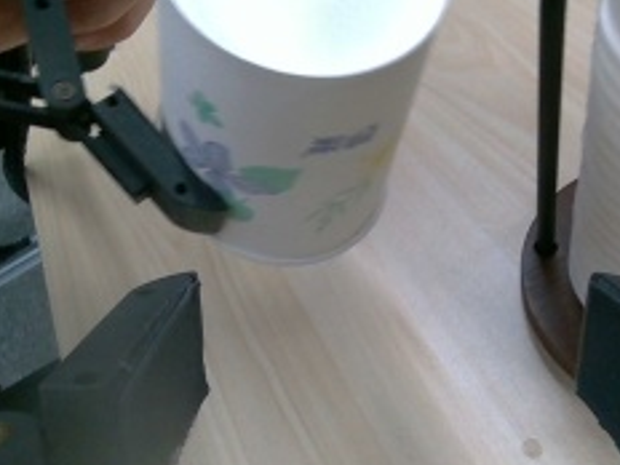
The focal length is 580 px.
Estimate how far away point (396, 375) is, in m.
0.218
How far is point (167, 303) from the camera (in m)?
0.083
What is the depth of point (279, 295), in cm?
25.3
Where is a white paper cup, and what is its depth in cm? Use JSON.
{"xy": [297, 28], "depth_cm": 10.3}
